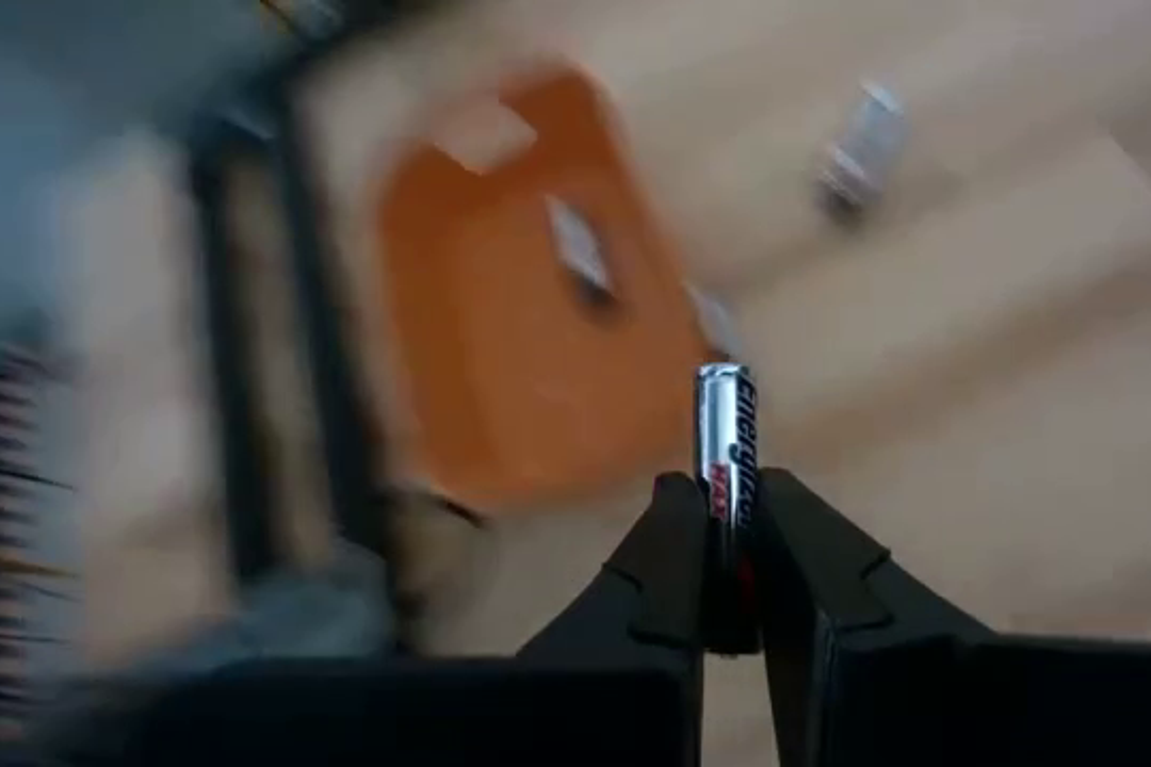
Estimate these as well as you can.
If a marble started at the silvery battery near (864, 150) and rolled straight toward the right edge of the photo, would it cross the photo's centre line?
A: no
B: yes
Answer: A: no
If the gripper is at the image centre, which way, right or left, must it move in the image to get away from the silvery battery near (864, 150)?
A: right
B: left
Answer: B: left
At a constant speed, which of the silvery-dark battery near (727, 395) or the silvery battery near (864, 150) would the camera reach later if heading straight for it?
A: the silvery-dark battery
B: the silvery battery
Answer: B: the silvery battery
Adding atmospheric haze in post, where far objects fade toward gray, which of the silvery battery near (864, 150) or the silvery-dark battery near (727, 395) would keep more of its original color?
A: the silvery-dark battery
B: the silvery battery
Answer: A: the silvery-dark battery
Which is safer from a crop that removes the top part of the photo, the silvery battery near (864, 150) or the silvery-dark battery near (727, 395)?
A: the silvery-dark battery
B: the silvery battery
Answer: A: the silvery-dark battery
